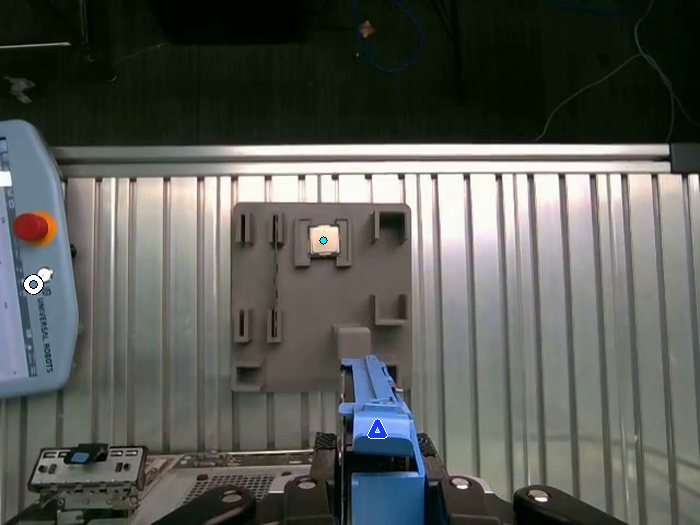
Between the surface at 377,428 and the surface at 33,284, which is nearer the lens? the surface at 377,428
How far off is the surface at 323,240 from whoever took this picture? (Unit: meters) 0.489m
